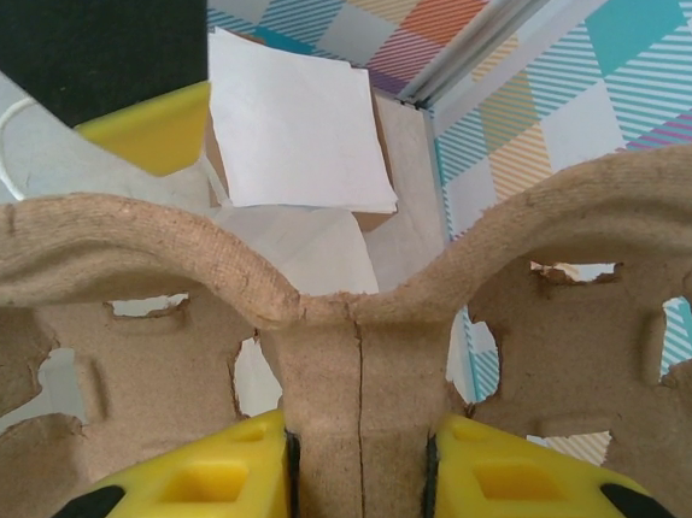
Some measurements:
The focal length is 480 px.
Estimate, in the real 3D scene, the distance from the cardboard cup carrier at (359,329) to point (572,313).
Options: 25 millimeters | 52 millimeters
52 millimeters

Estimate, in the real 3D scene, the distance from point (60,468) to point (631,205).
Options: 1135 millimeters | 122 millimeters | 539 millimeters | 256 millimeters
122 millimeters

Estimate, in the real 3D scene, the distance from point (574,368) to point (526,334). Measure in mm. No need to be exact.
14 millimeters

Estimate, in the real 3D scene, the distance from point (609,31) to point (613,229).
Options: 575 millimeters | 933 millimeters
575 millimeters

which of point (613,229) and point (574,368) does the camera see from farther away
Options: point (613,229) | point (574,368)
point (574,368)

